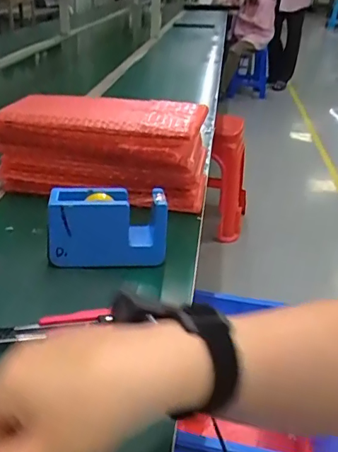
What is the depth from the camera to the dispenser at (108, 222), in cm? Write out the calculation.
Edge pixels: (47, 227), (167, 227)
True size across the line of sight ≈ 13.6 cm
Size in pixels = 167 - 47 = 120 px
Focal length ≈ 470 px
Depth = focal length × true size / size in pixels = 470 × 13.6 / 120 = 53.3 cm
